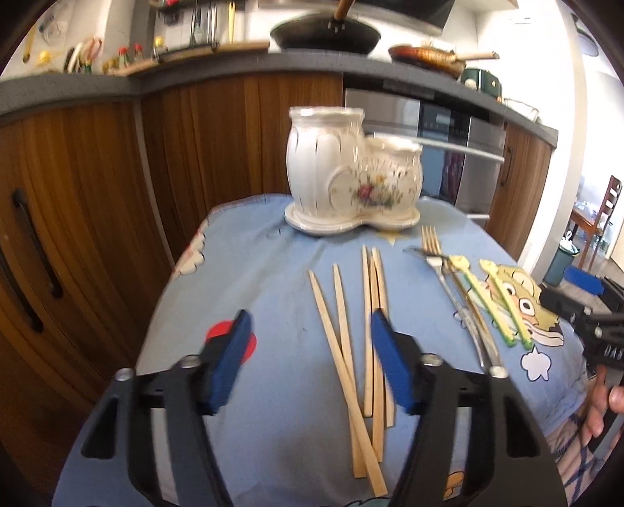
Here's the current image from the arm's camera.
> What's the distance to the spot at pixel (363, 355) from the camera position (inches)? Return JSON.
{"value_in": 6.2}
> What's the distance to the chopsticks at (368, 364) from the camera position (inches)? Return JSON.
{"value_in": 5.8}
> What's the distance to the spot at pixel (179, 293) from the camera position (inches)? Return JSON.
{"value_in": 7.9}
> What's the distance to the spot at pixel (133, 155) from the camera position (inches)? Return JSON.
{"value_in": 15.2}
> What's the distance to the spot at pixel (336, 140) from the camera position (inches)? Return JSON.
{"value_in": 8.6}
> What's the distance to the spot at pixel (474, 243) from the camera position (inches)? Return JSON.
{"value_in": 11.4}
